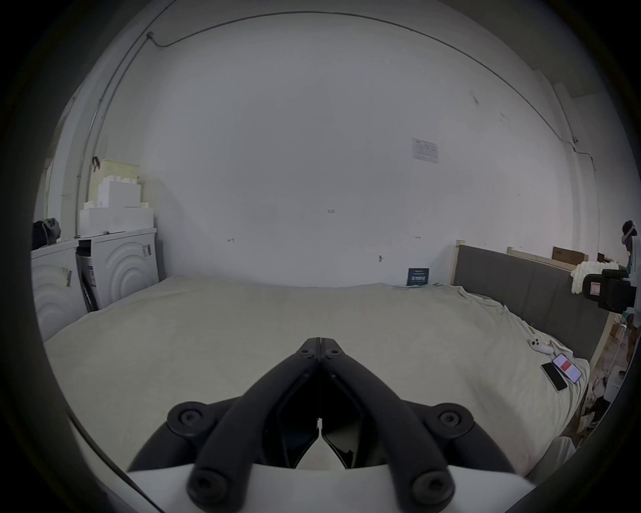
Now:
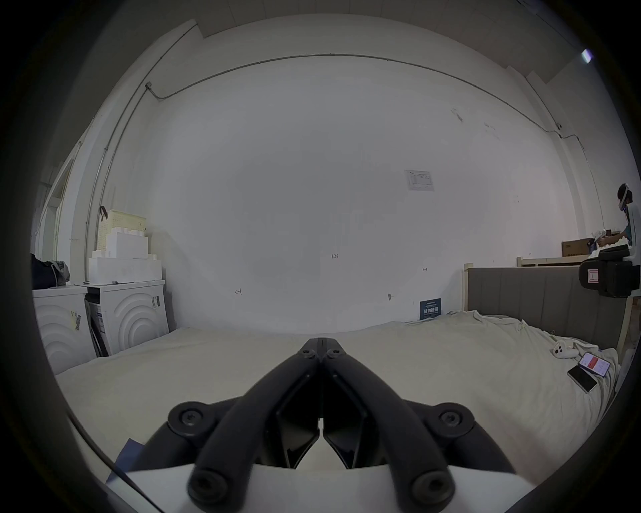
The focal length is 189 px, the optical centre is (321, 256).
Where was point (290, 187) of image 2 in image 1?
[294, 138]
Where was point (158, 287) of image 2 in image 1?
[150, 235]
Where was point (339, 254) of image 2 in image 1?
[335, 210]
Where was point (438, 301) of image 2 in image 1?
[426, 270]
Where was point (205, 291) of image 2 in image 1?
[197, 238]
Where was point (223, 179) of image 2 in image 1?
[223, 125]
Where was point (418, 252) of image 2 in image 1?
[413, 220]
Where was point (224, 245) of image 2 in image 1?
[220, 192]
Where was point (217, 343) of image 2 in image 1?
[208, 291]
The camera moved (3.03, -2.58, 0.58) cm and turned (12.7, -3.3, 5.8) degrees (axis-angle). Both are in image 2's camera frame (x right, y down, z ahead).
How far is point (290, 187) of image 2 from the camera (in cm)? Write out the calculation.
In image 1: (294, 138)
Lens distortion: too large to triangulate
Estimated depth ≈ 119.7 cm
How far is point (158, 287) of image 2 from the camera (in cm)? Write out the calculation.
In image 1: (150, 235)
Lens distortion: too large to triangulate
Estimated depth ≈ 101.1 cm
